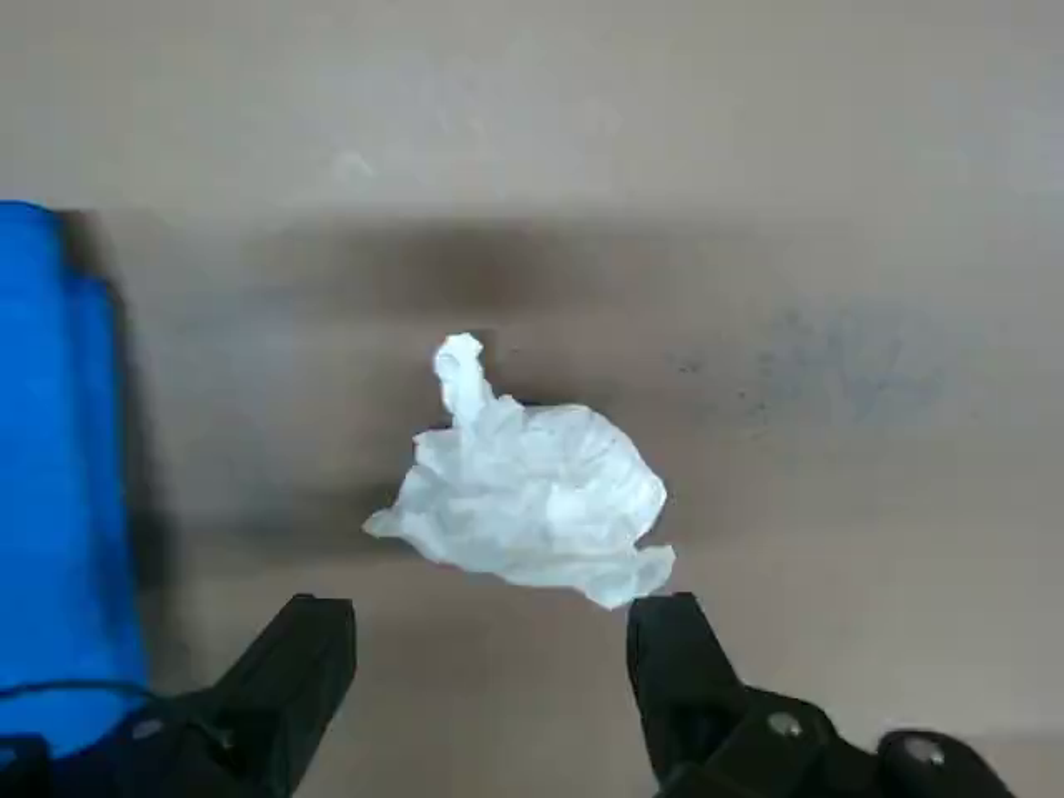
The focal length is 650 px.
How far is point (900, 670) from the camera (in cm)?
27.4
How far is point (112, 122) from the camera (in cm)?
18.4
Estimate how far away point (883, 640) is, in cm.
26.8
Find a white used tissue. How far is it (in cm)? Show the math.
Location: (541, 497)
Edges: (418, 434), (647, 529)
Size in the image = √((647 - 418)² + (529 - 434)²) = 248 px
Actual size ≈ 8.2 cm
Distance from the camera = focal length × actual size / size in the image = 650 × 8.2 / 248 = 21.5 cm
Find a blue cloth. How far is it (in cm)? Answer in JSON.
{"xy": [68, 610], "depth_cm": 19.5}
